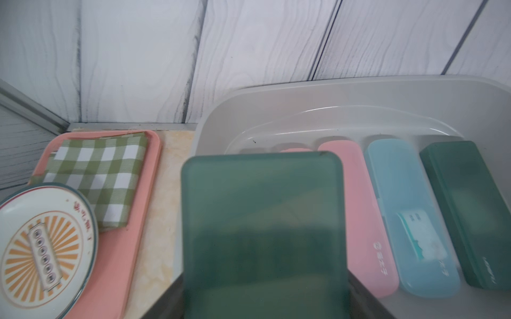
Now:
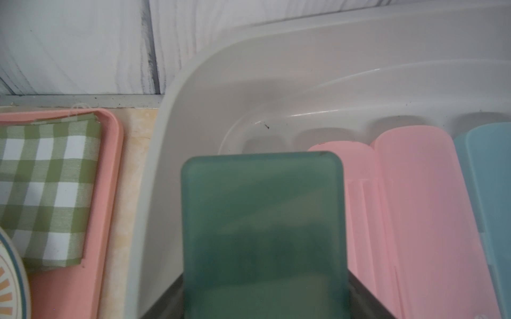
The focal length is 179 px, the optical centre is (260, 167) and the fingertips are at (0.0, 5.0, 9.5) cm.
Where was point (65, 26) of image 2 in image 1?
[143, 84]
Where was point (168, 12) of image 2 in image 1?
[202, 79]
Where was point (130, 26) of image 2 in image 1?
[179, 85]
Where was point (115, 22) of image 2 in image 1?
[172, 83]
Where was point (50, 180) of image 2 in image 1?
[111, 172]
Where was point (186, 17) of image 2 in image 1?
[211, 82]
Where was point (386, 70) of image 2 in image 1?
[327, 108]
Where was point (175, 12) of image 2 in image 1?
[205, 80]
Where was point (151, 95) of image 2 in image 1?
[178, 123]
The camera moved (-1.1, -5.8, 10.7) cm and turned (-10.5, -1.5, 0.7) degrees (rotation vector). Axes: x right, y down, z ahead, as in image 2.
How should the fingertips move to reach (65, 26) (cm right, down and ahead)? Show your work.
Same point in image 1: (143, 84)
Lens distortion: small
With the camera's turn undone = (143, 84) rotated by (10.5, 1.5, -0.7) degrees = (136, 44)
Parallax in x = 136 - 65 = 71 px
Pixels from centre = 136 - 260 = -124 px
Depth = (focal length · move right - pixels from centre · move ahead) / parallax = (179 · (-1.1) - (-124) · 10.7) / 71 = (-196.9 - (-1326.8)) / 71 = 1129.9 / 71 = 15.9 cm
Right of the camera ≈ -17.4 cm
Down from the camera ≈ -11.8 cm
Offset = (right, down, depth) - fingertips = (-17.4, -11.8, 15.9) - (0.0, 5.0, 9.5) = (-17.4, -16.8, 6.4) cm
Would the fingertips close on that exact spot? no
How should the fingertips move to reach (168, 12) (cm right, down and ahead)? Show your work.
Same point in image 1: (202, 79)
Lens distortion: small
With the camera's turn undone = (202, 79) rotated by (10.5, 1.5, -0.7) degrees = (199, 36)
Parallax in x = 199 - 168 = 31 px
Pixels from centre = 199 - 260 = -61 px
Depth = (focal length · move right - pixels from centre · move ahead) / parallax = (179 · (-1.1) - (-61) · 10.7) / 31 = (-196.9 - (-652.7)) / 31 = 455.8 / 31 = 14.7 cm
Right of the camera ≈ -7.6 cm
Down from the camera ≈ -12.0 cm
Offset = (right, down, depth) - fingertips = (-7.6, -12.0, 14.7) - (0.0, 5.0, 9.5) = (-7.6, -17.0, 5.2) cm
Would the fingertips close on that exact spot? no
